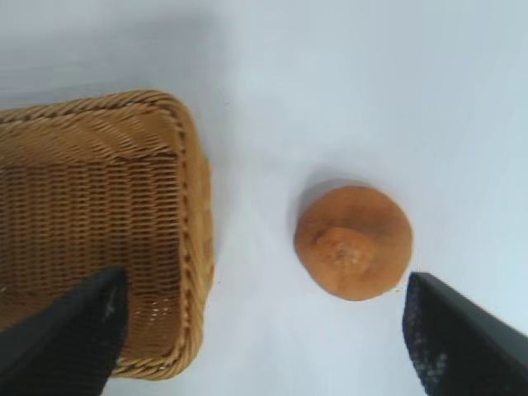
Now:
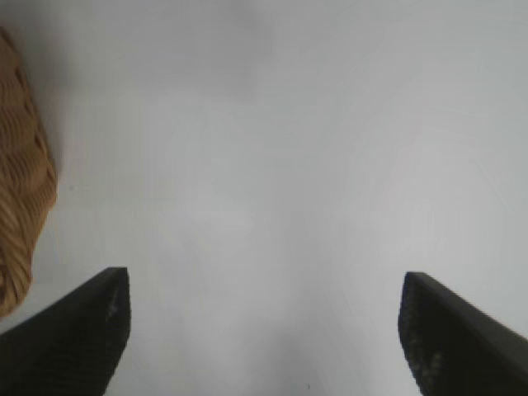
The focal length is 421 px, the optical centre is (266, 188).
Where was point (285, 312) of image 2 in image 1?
out of view
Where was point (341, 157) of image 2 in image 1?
[448, 275]
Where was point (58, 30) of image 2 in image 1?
[237, 166]
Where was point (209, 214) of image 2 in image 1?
[329, 315]
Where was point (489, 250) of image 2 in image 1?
out of view
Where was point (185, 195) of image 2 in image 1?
[311, 296]
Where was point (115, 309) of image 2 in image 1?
on the gripper
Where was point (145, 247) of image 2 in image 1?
[272, 339]
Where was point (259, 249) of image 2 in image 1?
[371, 353]
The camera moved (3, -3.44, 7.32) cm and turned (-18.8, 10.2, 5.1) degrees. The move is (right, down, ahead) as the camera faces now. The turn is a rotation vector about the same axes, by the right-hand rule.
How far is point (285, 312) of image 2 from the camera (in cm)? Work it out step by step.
Same point in image 1: out of view, so can't triangulate
Depth: about 30.9 cm
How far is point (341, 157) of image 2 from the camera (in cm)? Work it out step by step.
Same point in image 1: (448, 275)
Lens distortion: small
Without the rotation = (448, 275) rotated by (18.8, -10.2, -5.1) degrees = (364, 122)
Shift in y = 122 - 157 = -35 px
Pixels from centre = 122 - 188 = -66 px
Depth = (focal length * move down - pixels from centre * move ahead) / shift = (421 * (-3.44) - (-66) * 7.32) / (-35) = (-1448.24 - (-483.12)) / (-35) = -965.12 / (-35) = 27.6 cm
